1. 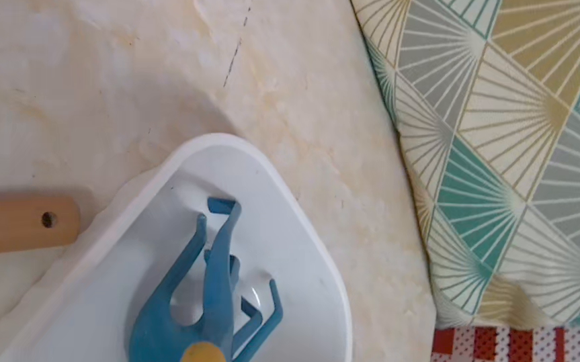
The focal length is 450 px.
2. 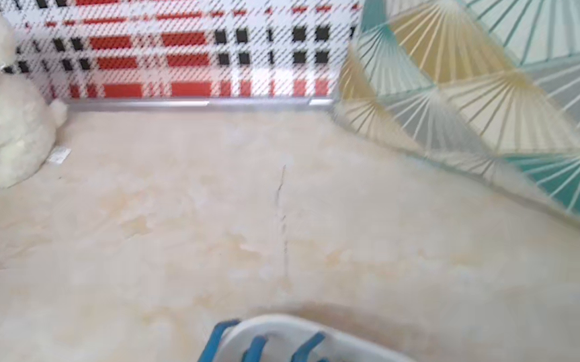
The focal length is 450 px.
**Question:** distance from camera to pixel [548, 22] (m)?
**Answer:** Depth: 0.349 m.

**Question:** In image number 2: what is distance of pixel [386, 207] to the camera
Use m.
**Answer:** Depth: 0.498 m.

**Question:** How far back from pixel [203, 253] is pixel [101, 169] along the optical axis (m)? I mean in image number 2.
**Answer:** That's about 0.089 m.

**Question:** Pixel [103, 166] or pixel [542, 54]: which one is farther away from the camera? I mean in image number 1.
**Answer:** That's pixel [542, 54].

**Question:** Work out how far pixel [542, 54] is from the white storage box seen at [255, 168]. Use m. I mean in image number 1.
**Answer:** Estimated: 0.250 m.

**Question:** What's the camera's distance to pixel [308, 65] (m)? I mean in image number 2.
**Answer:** 0.660 m, roughly.

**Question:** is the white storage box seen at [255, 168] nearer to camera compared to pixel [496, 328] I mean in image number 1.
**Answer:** yes

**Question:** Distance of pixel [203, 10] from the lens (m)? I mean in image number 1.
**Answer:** Roughly 0.308 m.

